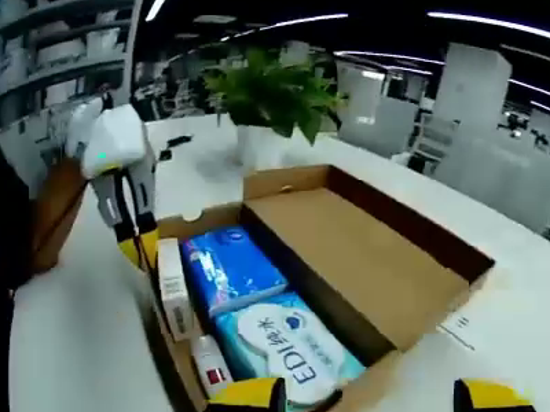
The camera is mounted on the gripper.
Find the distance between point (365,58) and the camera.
5194 millimetres.
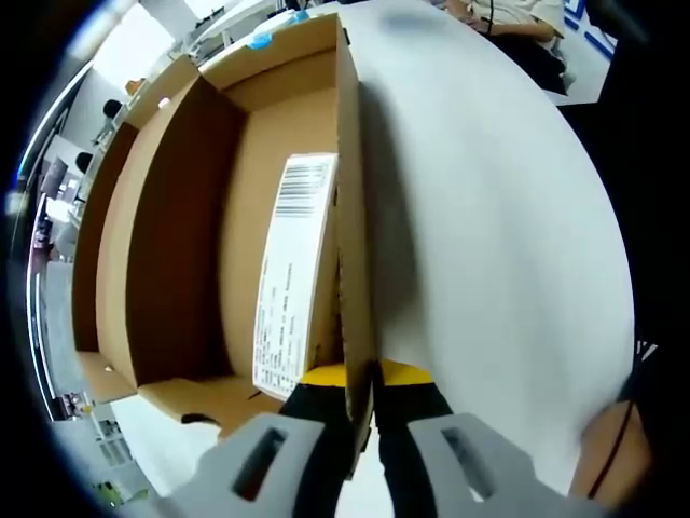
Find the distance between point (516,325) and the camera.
129 millimetres.
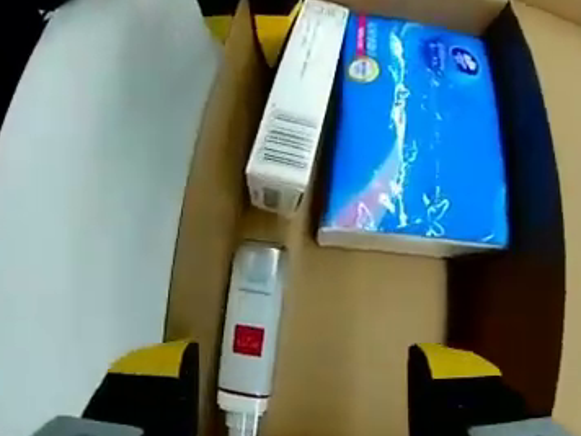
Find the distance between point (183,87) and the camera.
241 millimetres.
